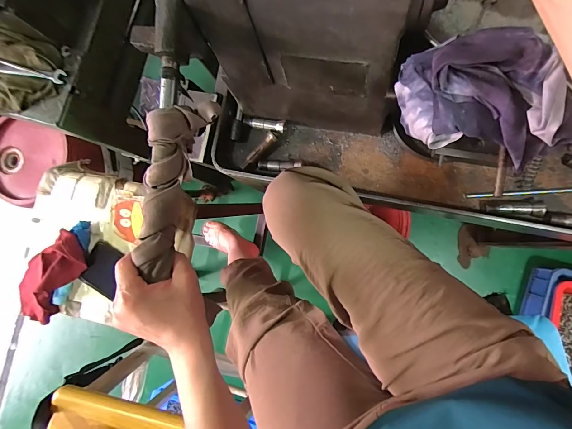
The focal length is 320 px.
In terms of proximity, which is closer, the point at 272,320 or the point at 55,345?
the point at 272,320

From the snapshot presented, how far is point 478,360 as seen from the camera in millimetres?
300

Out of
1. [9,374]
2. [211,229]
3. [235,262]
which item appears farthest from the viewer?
[9,374]

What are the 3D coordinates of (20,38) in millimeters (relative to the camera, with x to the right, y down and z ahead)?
(-429, -287, 569)

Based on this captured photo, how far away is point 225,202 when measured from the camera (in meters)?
1.32

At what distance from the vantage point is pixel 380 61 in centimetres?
33.1

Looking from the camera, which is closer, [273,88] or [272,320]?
[273,88]

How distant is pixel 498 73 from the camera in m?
0.25

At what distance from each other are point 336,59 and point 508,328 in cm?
33.5

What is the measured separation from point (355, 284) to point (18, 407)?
1692 millimetres

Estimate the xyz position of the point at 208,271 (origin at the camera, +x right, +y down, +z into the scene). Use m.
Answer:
(-0.299, 0.225, 1.305)

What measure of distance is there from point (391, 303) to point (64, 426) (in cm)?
57.2

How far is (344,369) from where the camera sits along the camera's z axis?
0.42m

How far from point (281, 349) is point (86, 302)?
1.275 ft

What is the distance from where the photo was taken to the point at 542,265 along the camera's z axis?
3.288 feet

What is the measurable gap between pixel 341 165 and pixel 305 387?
12.73 inches

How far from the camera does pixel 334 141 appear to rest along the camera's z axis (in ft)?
1.72

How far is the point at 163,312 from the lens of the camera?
31.1 cm

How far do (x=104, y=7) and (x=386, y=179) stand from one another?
0.53m

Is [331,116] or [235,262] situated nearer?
[331,116]

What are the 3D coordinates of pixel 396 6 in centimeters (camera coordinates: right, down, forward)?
(9.4, -17.6, 26.6)

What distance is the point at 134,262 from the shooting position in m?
0.32

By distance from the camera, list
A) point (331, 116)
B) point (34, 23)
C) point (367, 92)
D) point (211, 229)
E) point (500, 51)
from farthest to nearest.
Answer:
point (211, 229), point (34, 23), point (331, 116), point (367, 92), point (500, 51)
